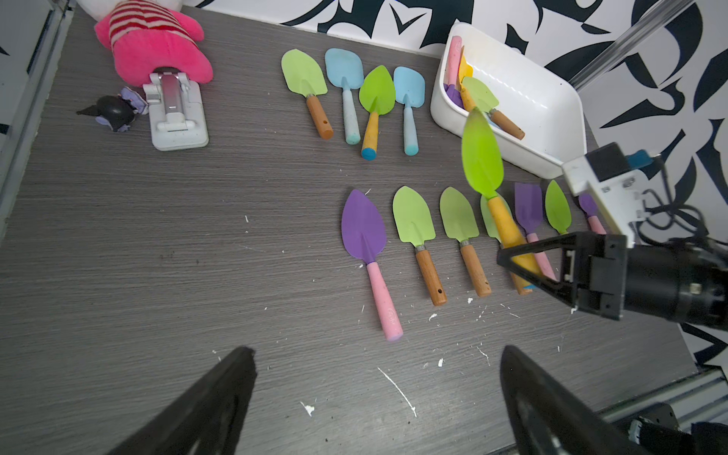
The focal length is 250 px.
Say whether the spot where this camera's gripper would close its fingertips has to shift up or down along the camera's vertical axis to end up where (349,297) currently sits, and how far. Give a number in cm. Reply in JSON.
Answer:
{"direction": "down", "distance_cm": 5.6}

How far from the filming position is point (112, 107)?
324 millimetres

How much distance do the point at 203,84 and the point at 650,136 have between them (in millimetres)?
1006

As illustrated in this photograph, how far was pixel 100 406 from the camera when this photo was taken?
0.855ft

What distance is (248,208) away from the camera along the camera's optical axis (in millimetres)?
366

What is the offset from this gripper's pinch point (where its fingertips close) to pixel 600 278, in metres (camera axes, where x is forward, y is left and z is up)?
(0.122, -0.196, 0.003)

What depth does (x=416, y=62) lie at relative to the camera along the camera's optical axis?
579 millimetres

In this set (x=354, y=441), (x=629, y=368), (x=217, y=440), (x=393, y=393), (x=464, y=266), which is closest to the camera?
(x=217, y=440)

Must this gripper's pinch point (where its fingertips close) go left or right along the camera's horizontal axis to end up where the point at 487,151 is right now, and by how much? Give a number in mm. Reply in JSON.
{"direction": "right", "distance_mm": 138}

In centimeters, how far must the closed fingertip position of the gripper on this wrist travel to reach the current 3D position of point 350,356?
27.8

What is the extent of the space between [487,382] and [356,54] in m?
0.608

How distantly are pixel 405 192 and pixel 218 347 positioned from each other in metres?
0.339

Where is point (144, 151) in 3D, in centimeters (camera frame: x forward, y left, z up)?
(34.9, 31.2, 8.6)

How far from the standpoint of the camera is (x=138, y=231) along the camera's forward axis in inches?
12.54

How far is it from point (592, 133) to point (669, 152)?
161mm

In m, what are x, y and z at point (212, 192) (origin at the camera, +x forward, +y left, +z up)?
(0.358, 0.225, 0.035)

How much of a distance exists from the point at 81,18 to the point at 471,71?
0.703 m

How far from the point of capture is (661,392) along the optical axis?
0.467 meters

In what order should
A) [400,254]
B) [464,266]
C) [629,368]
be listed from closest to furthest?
[400,254] → [464,266] → [629,368]

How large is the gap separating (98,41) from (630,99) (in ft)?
3.749

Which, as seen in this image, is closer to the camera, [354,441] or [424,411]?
[354,441]

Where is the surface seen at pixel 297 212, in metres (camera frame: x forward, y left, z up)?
(0.385, 0.112, 0.009)

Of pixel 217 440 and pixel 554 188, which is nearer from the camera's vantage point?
pixel 217 440

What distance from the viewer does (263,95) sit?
433 millimetres

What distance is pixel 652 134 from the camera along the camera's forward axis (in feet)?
2.100

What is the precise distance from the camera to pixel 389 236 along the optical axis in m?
0.416

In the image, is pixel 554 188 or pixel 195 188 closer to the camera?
pixel 195 188
